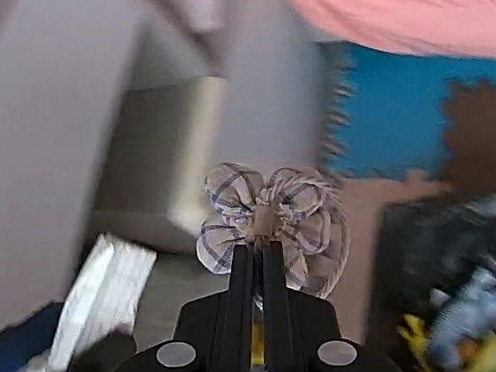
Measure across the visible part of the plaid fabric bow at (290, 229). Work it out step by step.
Physical span ~ 4.3 cm
Edge pixels: (206, 218), (349, 237)
Apparent span = sqrt((349 - 206)**2 + (237 - 218)**2) = 144 px
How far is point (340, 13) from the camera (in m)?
0.84
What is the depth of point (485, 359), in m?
0.63
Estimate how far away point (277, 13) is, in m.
0.82
